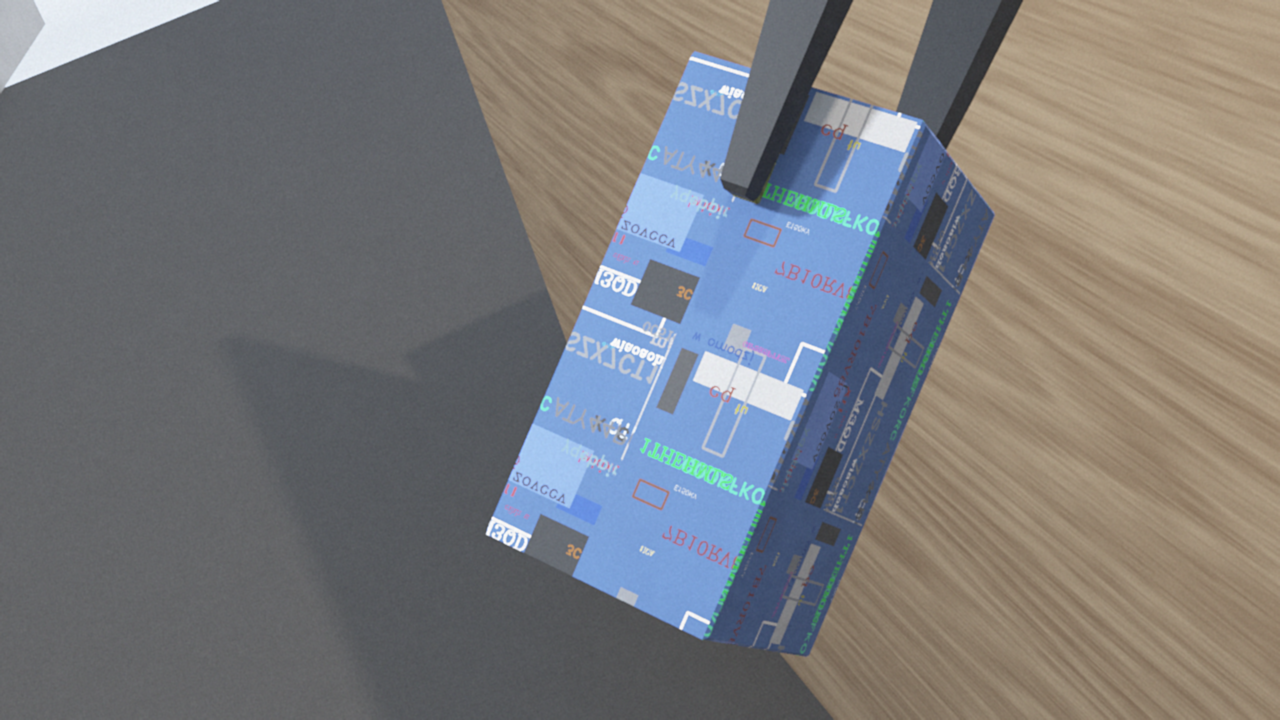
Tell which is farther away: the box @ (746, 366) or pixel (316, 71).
Pixel (316, 71)
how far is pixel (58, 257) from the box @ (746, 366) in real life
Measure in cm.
339.5 centimetres
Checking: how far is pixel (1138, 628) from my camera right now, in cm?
93.9 centimetres
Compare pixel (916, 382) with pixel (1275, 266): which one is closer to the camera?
Pixel (916, 382)
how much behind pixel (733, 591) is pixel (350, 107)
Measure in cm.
342.0 centimetres
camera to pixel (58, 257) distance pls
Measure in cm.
353.2 centimetres
